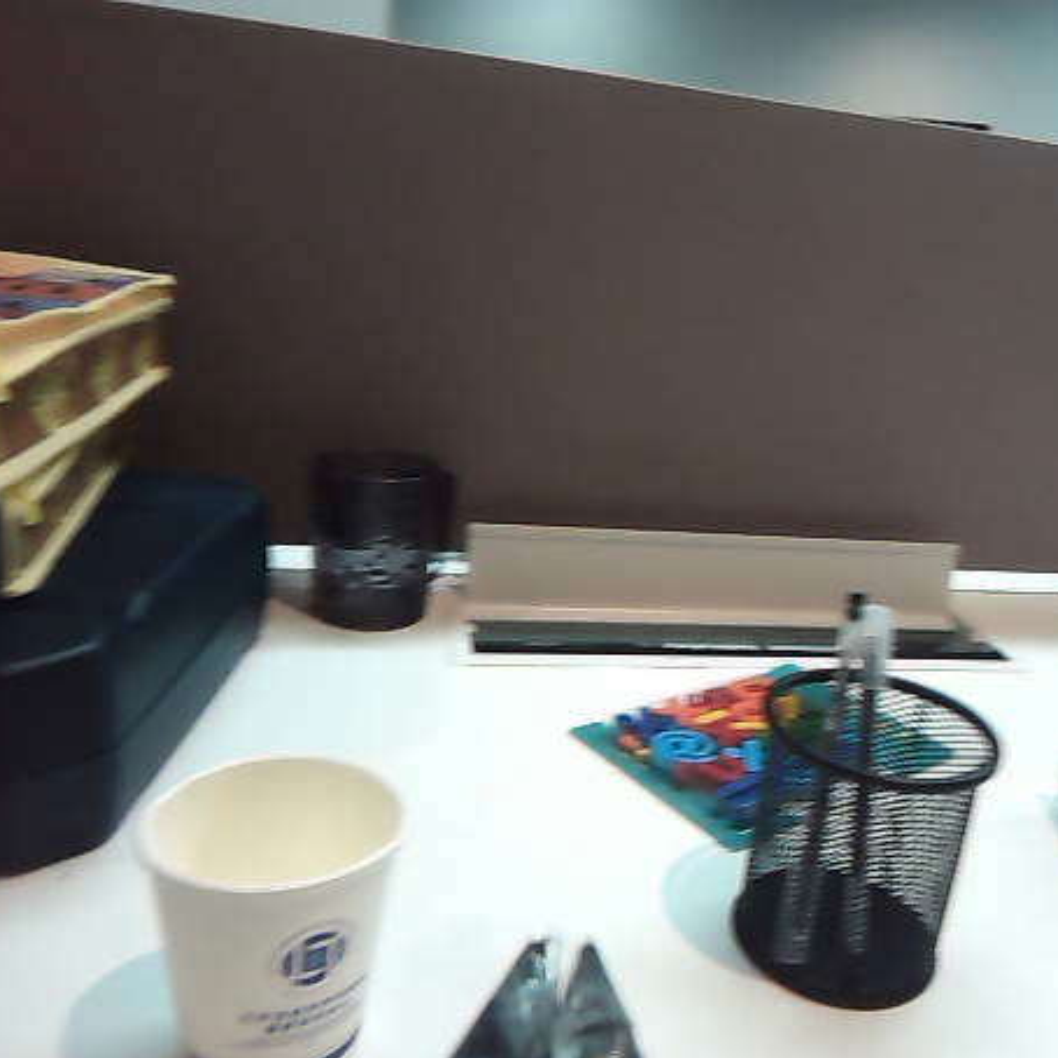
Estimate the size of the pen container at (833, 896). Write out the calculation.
Real size ≈ 12.7 cm
Edges: (838, 1006), (888, 679)
Size in the image = √((888 - 838)² + (1006 - 679)²) = 331 px
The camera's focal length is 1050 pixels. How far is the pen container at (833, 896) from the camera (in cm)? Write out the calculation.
Distance from the camera = focal length × real size / size in the image = 1050 × 12.7 / 331 = 40.3 cm
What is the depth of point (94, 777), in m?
0.417
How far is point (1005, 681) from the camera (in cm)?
70.8
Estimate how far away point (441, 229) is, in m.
0.670
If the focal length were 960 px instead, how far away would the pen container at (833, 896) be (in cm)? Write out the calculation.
Distance from the camera = focal length × real size / size in the image = 960 × 12.7 / 331 = 36.8 cm
